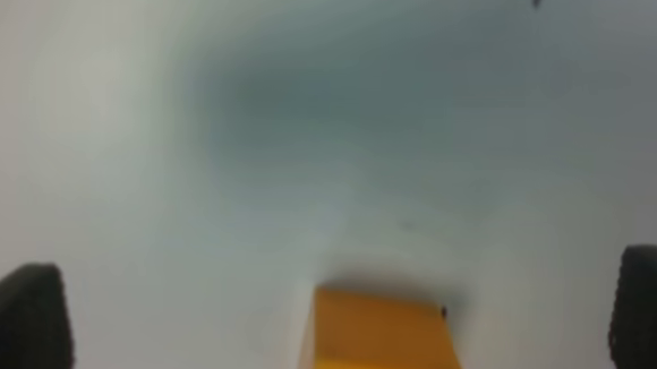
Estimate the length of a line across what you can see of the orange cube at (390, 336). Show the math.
Physical span ≈ 4.0 cm
Opposite edges: (314, 336), (451, 336)
Span in pixels = 451 - 314 = 137 px
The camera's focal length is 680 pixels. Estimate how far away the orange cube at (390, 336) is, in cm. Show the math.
Distance from the camera = focal length * physical span / span in pixels = 680 * 4.0 / 137 = 19.9 cm
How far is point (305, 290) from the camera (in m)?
0.201
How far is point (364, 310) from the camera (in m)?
0.198
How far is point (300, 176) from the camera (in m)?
0.193
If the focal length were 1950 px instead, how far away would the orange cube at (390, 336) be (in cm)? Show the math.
Distance from the camera = focal length * physical span / span in pixels = 1950 * 4.0 / 137 = 56.9 cm
